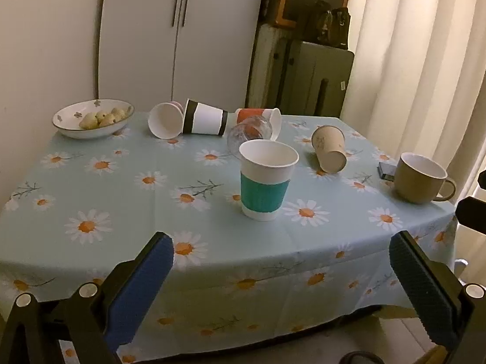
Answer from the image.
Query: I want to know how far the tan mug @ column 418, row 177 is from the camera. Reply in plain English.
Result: From where the picture was taken, the tan mug @ column 418, row 177 is about 42.4 centimeters away.
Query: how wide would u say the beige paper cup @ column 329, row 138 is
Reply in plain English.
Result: Measured across, the beige paper cup @ column 329, row 138 comes to 5.5 centimeters.
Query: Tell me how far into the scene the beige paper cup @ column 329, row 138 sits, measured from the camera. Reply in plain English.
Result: The beige paper cup @ column 329, row 138 appears at a camera distance of 51.7 centimeters.
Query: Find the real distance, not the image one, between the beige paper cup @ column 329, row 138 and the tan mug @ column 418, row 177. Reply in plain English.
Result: The distance separating the beige paper cup @ column 329, row 138 and the tan mug @ column 418, row 177 is roughly 18.6 centimeters.
